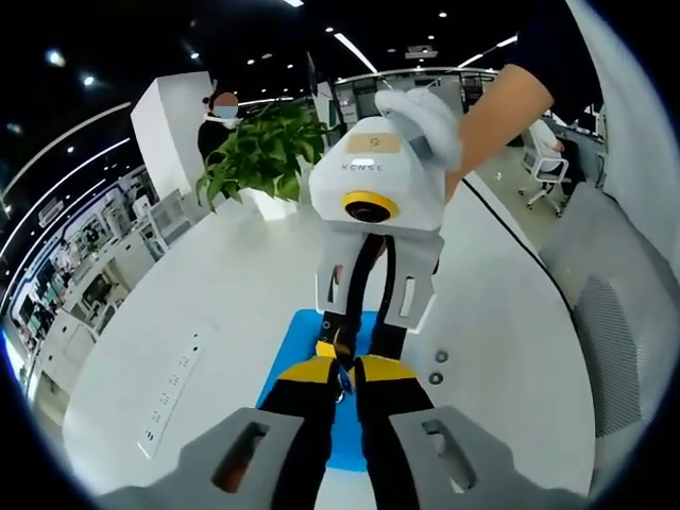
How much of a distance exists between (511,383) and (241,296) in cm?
44.7

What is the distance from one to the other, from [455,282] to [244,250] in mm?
490

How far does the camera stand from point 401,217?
0.11 m

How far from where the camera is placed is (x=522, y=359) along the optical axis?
0.18 m

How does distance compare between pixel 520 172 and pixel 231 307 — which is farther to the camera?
pixel 520 172

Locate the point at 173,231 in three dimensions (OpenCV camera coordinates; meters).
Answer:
(-1.762, -0.254, 1.819)

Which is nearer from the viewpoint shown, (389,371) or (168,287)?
(389,371)

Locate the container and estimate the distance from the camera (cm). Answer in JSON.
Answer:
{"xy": [292, 351], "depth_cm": 23.7}

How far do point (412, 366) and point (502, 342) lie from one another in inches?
4.58

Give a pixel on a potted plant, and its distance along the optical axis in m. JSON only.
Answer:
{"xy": [266, 149], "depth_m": 0.452}

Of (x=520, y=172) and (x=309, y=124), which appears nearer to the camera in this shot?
(x=309, y=124)

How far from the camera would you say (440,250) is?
0.14 m

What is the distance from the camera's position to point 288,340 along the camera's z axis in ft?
0.77

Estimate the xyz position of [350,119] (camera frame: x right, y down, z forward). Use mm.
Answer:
(150, -3403, 4868)

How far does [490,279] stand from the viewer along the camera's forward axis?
28.7cm

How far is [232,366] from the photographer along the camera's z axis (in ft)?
0.88

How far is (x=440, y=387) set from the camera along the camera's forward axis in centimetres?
19.4

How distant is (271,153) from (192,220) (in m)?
2.24

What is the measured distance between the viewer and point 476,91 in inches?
146.07
